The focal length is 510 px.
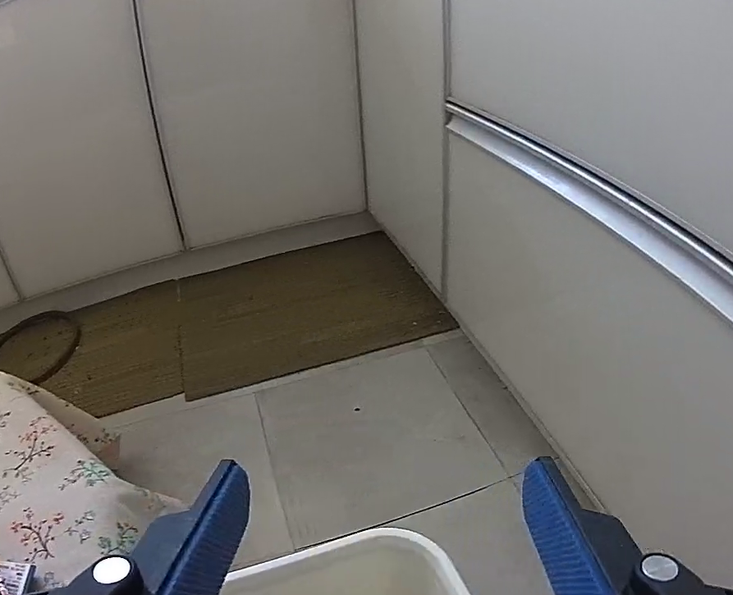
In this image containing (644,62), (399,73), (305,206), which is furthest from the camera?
(305,206)

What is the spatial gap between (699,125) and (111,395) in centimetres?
89.3

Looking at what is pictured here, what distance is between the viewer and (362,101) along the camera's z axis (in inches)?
37.35

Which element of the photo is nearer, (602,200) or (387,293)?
(602,200)

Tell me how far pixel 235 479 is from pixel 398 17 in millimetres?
751

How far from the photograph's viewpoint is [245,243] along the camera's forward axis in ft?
3.498

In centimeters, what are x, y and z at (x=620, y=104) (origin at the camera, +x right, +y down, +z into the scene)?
(19.3, -15.3, 33.6)

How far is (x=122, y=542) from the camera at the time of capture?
0.318 metres

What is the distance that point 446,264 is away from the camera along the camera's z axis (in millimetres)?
754

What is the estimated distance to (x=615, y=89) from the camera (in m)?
0.339

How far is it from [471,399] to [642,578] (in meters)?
0.694

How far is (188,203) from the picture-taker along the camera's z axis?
962 millimetres

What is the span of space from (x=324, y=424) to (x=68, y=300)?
68.7 cm

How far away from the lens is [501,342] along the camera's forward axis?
25.06 inches

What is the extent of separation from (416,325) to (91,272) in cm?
68.1

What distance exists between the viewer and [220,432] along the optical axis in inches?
28.28

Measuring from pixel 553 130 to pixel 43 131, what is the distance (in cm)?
86.1

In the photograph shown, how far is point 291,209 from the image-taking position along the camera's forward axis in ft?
3.435

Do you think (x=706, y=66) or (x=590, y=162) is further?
(x=590, y=162)

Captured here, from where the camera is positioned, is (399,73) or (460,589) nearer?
(460,589)

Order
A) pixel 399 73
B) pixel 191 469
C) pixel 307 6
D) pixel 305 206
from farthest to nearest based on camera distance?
pixel 305 206 → pixel 307 6 → pixel 399 73 → pixel 191 469

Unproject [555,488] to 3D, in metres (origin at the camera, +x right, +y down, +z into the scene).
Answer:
(0.039, 0.039, 0.094)

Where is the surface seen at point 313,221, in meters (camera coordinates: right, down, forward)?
(-0.113, -0.165, 1.081)
